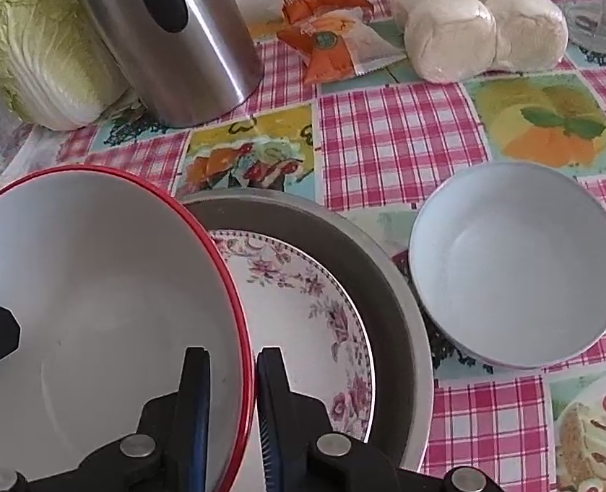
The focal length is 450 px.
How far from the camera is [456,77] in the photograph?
336 mm

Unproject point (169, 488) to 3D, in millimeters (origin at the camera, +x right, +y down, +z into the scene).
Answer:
(-22, 43, 66)

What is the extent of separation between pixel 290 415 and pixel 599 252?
0.191 metres

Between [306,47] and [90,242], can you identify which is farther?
[306,47]

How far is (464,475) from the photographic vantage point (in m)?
0.069

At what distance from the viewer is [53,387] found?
13.7cm

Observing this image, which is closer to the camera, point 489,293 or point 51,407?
point 51,407

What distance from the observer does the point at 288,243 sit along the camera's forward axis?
232mm

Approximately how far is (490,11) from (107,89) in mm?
379

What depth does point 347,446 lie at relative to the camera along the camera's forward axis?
0.077m

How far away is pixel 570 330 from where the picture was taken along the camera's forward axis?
18.4cm

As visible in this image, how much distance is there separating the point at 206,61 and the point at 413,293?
0.898ft

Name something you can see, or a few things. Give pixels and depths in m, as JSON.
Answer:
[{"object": "metal pan", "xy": [402, 329], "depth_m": 0.188}, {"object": "jug", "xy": [157, 19], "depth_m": 0.267}, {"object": "floral plate", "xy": [301, 314], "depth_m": 0.227}, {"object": "red-rimmed bowl", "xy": [84, 322], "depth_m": 0.144}]

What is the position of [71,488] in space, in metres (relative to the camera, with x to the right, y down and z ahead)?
(-0.040, 0.044, 0.063)

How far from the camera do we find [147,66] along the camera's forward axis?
0.345 meters

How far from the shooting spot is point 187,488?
0.220 feet

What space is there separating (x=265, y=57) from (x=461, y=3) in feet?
0.720

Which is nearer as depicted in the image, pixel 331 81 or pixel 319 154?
pixel 319 154
